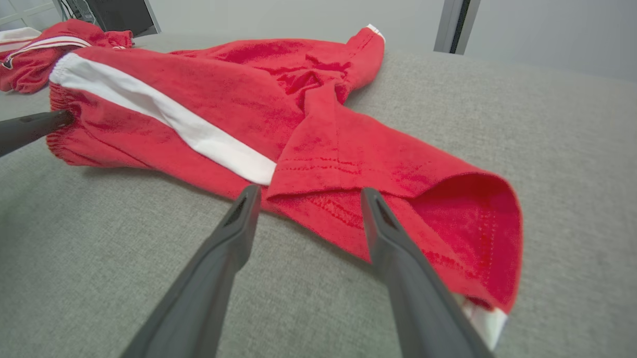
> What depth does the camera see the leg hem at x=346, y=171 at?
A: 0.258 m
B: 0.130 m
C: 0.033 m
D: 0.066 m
B
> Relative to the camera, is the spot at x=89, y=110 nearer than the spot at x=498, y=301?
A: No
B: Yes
A
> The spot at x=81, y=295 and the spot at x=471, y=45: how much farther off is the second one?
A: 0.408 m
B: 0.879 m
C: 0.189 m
A
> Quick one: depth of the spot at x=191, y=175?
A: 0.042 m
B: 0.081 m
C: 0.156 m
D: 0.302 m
C
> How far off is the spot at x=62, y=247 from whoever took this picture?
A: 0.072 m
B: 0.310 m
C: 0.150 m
C
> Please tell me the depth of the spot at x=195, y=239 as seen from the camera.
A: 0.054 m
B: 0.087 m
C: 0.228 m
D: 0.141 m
D
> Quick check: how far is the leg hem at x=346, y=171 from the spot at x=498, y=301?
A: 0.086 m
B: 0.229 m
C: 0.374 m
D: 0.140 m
A
